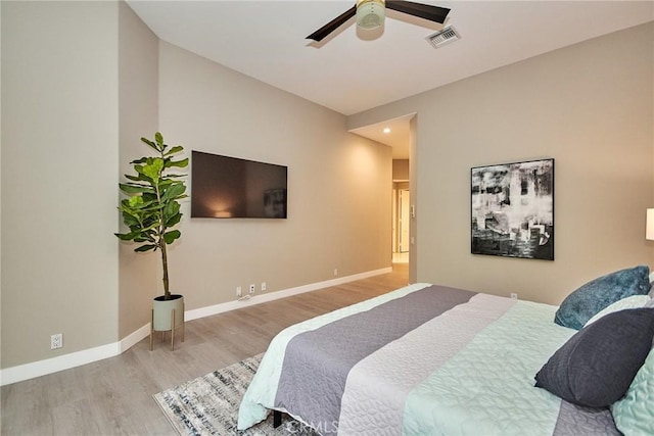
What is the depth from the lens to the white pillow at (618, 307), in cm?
142.6
